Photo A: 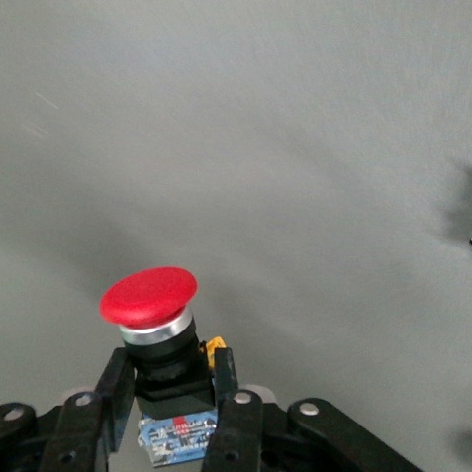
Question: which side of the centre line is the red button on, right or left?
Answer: left

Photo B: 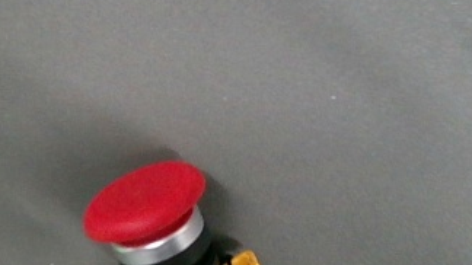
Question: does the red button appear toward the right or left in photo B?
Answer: left

